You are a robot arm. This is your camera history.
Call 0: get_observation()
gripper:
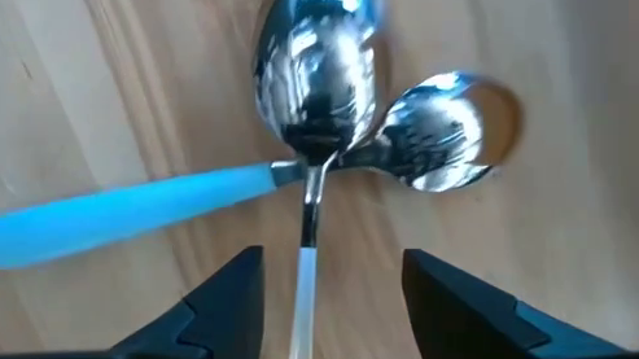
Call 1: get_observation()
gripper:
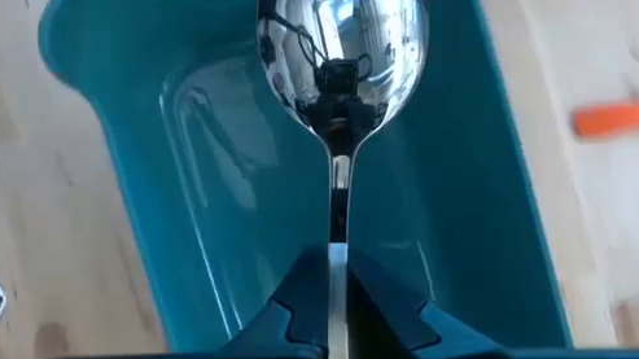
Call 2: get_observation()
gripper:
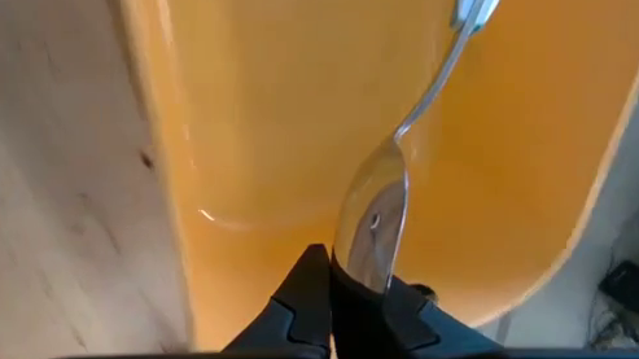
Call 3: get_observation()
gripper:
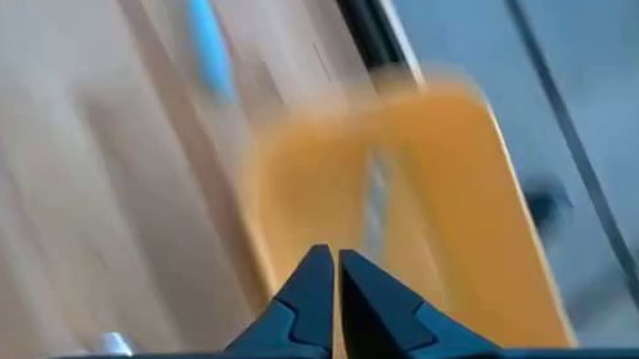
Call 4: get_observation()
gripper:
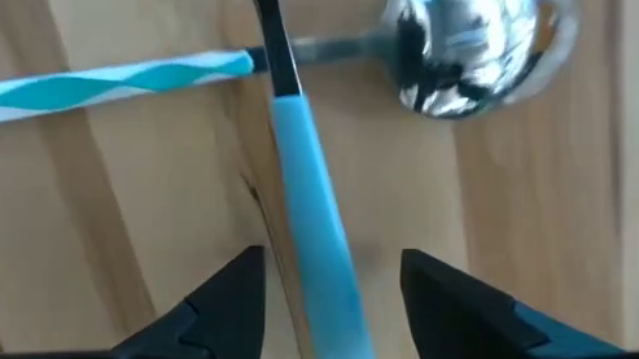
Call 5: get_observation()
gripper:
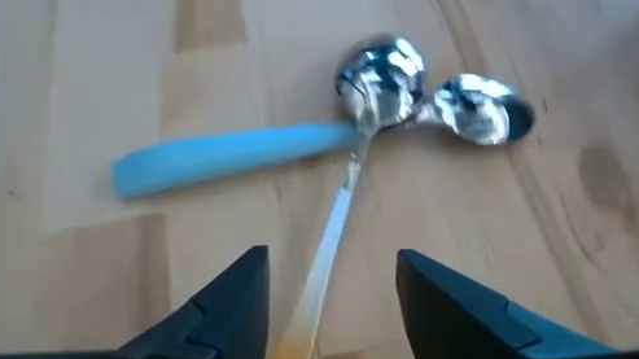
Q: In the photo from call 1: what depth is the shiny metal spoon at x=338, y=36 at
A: I'd say 91 millimeters.
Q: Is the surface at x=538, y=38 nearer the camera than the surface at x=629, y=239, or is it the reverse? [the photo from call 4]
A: The nearer one is the surface at x=538, y=38.
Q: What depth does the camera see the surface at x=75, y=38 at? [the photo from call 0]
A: The surface at x=75, y=38 sits about 110 millimeters away.
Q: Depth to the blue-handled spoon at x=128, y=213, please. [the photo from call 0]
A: Maybe 113 millimeters.
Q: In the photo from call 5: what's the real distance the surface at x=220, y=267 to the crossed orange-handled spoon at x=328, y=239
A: Around 37 millimeters.
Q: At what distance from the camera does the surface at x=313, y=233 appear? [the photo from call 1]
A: The camera is 215 millimeters from the surface at x=313, y=233.
